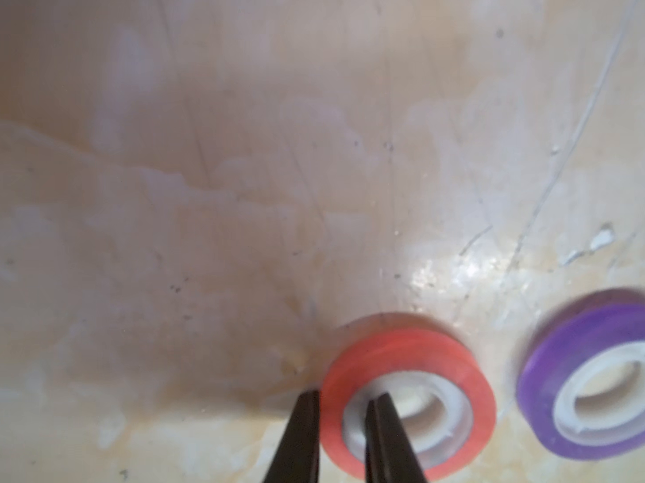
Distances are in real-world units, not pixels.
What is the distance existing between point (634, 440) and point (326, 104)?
140 mm

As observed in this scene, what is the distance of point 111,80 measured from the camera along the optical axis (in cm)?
6.4

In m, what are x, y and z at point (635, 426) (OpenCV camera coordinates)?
(0.104, 0.058, 0.093)

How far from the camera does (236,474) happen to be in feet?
0.36

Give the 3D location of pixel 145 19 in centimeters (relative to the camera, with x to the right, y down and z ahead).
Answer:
(-3.4, -4.1, 6.0)

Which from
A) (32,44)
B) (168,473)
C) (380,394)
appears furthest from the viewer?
(168,473)

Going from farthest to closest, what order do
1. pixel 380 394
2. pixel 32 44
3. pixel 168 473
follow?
pixel 168 473, pixel 380 394, pixel 32 44

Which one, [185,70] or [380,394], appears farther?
[380,394]

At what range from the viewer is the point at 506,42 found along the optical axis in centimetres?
6.0

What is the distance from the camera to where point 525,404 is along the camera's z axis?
9.2 cm

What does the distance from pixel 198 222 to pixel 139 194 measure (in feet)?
0.05

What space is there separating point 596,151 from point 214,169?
0.298ft

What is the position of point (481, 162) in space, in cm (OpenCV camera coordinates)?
(3.8, -1.8, 6.9)

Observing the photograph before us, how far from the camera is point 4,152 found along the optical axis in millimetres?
69

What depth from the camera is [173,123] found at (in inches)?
2.63

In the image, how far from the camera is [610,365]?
8.7 cm

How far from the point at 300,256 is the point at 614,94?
81 millimetres

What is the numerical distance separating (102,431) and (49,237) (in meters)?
0.06

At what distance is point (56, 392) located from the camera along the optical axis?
0.10m

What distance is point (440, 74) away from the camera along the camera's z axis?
0.06 m

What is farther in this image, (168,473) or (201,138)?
(168,473)

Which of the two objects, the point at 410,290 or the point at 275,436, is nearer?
the point at 410,290
